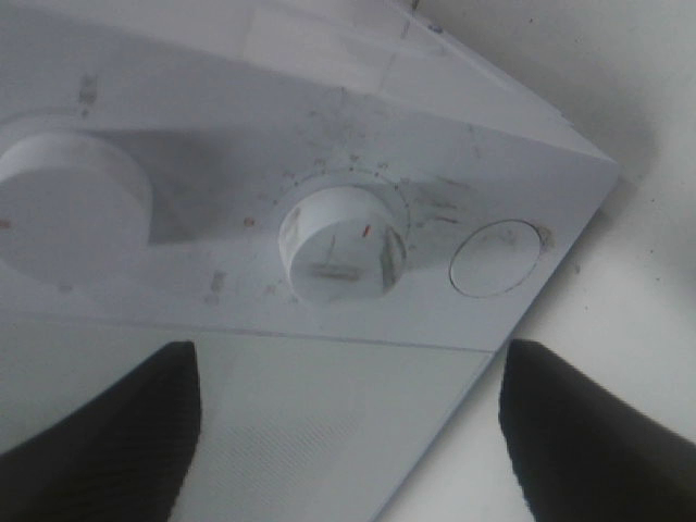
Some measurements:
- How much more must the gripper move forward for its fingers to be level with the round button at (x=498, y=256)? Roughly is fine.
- 3 inches
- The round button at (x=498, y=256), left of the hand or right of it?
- right
